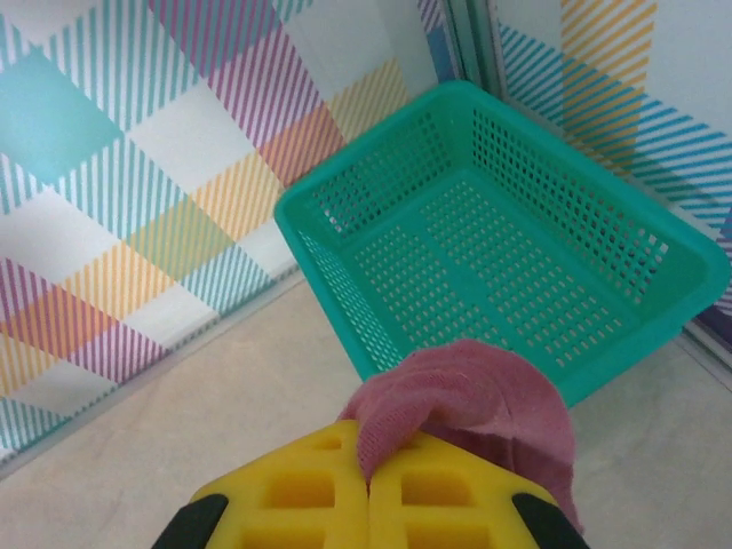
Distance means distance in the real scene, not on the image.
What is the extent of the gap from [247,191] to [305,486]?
46.6 centimetres

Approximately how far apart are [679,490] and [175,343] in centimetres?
57.1

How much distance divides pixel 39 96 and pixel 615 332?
529mm

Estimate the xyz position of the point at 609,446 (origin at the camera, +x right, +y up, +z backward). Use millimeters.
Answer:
(202, -139, -363)

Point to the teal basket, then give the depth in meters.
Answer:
(641, 246), 0.359 meters

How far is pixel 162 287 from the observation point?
1.781 feet

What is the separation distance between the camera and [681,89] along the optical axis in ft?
0.994

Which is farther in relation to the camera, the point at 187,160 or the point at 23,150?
the point at 187,160

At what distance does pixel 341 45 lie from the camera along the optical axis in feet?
1.441

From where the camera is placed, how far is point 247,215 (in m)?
0.525

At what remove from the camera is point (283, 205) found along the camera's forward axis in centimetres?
49.9

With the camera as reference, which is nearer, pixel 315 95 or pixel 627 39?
pixel 627 39

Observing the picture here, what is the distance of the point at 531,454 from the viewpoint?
0.101m

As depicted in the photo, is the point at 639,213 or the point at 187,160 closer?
the point at 639,213

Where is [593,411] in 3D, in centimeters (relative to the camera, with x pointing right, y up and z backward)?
(19.8, -11.5, -38.1)

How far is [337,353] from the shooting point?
1.646 feet

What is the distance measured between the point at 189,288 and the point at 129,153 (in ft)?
0.628

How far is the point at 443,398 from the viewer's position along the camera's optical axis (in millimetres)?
84
